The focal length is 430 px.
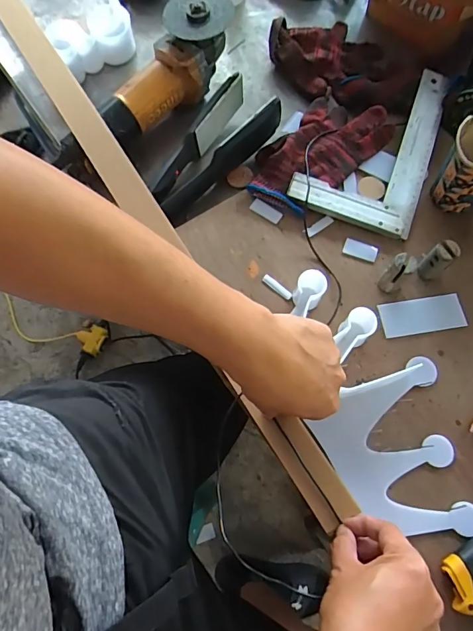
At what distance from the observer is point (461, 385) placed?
17.75 inches

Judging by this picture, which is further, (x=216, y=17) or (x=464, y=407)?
(x=216, y=17)

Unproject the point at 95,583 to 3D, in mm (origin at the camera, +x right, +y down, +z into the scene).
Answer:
(-106, 200, 319)

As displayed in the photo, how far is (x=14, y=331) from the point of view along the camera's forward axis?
123.5 centimetres

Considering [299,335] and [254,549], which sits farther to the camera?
[254,549]

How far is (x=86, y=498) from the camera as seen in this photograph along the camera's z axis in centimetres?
35.0

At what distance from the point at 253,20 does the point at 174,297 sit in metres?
0.595

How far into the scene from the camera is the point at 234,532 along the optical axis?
1091 mm

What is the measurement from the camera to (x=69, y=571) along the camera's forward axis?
0.984 feet

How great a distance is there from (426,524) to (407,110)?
1.609ft

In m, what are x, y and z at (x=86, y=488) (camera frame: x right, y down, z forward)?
(-0.125, 0.144, 0.356)

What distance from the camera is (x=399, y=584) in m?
0.305

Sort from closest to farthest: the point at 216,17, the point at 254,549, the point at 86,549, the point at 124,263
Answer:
the point at 124,263
the point at 86,549
the point at 216,17
the point at 254,549

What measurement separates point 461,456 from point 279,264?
0.897ft

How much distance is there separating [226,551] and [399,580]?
862 mm

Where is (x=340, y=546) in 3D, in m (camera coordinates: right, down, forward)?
(0.089, 0.197, 0.364)

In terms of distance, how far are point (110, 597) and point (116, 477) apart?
0.092 metres

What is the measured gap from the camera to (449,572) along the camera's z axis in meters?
0.381

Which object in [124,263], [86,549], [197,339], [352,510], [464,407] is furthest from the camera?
[464,407]

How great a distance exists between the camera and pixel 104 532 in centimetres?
34.0

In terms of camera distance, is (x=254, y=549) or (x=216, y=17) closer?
(x=216, y=17)

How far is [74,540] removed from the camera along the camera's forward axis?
325 mm

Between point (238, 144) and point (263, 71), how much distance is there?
19.2 cm
